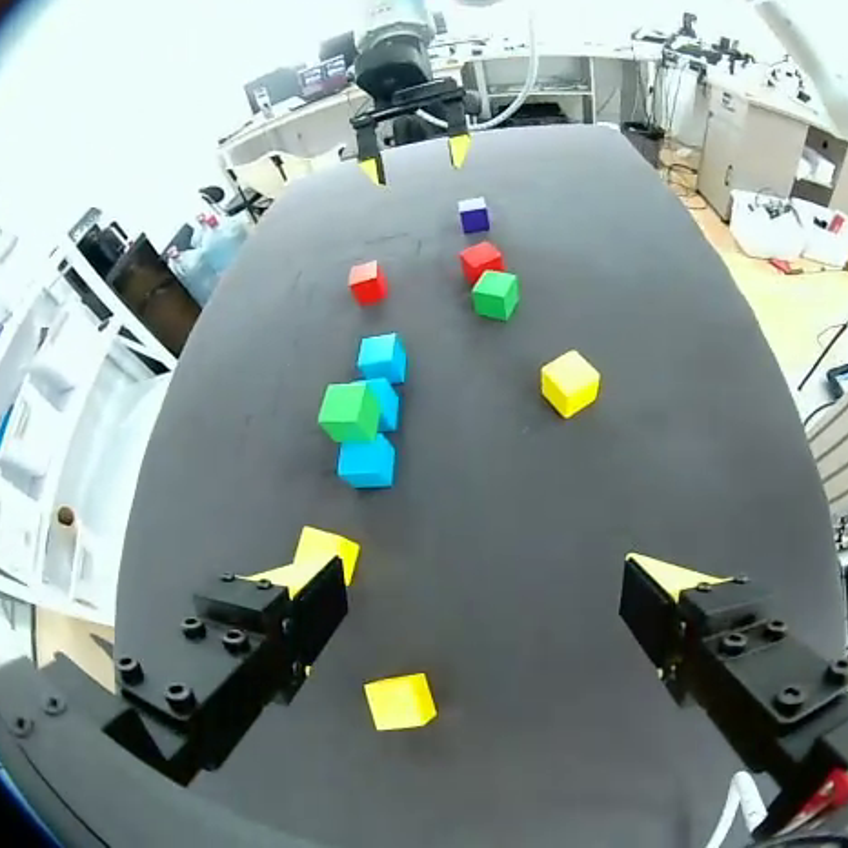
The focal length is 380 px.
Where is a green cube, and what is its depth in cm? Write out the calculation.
Location: (348, 415)
Endpoints: (347, 385), (351, 441)
Apparent span = √((351 − 347)² + (441 − 385)²) = 56 px
Physical span ≈ 3.7 cm
Distance from the camera = focal length × physical span / apparent span = 380 × 3.7 / 56 = 25.1 cm
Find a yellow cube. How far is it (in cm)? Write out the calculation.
Location: (570, 383)
Endpoints: (549, 402), (589, 362)
Apparent span = √((589 − 549)² + (402 − 362)²) = 57 px
Physical span ≈ 4.0 cm
Distance from the camera = focal length × physical span / apparent span = 380 × 4.0 / 57 = 26.7 cm
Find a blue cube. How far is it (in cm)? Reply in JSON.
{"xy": [364, 461], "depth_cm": 24.8}
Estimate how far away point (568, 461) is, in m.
0.26
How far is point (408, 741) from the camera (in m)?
0.18
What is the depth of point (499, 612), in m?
0.22
